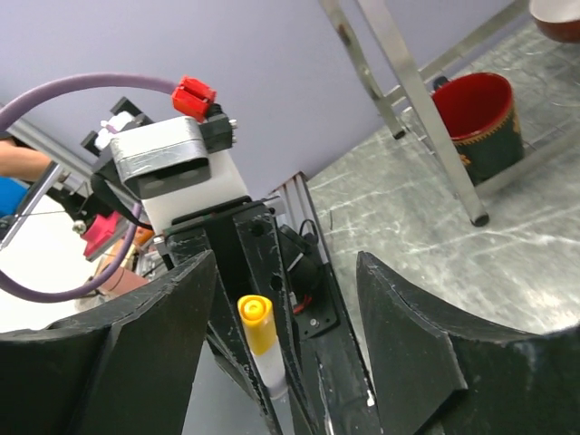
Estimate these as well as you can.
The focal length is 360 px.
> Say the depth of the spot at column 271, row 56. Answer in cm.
63.7 cm.
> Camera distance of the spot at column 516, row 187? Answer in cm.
47.4 cm.
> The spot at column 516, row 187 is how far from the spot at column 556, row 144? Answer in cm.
6.8 cm.
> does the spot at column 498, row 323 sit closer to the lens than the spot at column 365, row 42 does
Yes.
